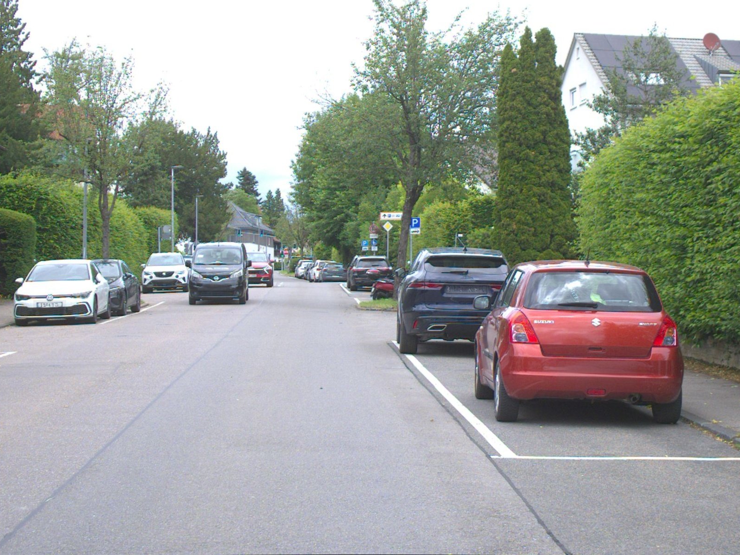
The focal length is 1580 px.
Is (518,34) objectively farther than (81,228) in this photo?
No

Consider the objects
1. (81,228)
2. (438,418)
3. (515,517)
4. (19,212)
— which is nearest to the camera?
(515,517)

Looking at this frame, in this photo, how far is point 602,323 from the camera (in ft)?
46.4

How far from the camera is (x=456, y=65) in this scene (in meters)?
45.6

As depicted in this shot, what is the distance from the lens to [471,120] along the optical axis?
44.4 m

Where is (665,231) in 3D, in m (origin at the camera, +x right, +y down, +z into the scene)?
(3.85, -0.60, 20.67)

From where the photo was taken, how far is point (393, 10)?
4642 centimetres

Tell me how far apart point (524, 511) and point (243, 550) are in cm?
205

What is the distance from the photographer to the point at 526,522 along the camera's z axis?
919cm

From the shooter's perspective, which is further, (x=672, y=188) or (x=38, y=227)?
(x=38, y=227)

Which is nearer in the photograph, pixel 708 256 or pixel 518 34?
pixel 708 256

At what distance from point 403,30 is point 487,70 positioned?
129 inches

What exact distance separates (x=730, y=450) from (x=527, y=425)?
7.21 feet

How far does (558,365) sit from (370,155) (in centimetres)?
3291

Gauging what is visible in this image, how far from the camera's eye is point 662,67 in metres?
42.9

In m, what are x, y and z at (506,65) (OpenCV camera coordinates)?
(4.05, -6.26, 47.08)

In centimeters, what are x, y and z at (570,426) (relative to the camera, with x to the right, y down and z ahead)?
(182, 134, 1443)

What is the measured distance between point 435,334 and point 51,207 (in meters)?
35.7

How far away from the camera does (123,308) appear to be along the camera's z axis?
124 feet

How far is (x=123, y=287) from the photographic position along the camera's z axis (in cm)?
3921

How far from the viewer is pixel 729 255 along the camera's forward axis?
17.9 meters

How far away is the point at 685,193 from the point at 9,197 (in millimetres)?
40723

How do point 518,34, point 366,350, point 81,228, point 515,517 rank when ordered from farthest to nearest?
1. point 81,228
2. point 518,34
3. point 366,350
4. point 515,517
